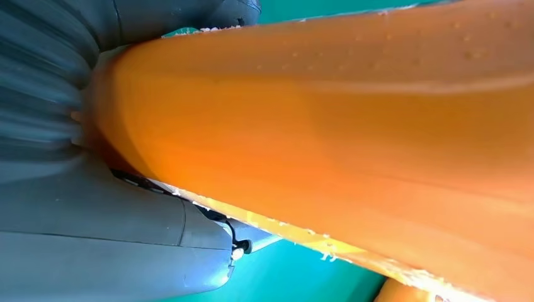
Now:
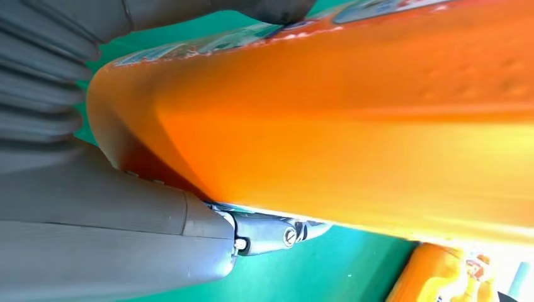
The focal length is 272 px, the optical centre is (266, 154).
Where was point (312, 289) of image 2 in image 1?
out of view
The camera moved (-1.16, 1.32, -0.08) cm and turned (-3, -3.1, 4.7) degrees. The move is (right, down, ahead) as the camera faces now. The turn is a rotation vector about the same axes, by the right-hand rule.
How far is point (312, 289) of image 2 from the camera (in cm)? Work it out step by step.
Same point in image 1: out of view, so can't triangulate
Depth by eye ≈ 29.9 cm
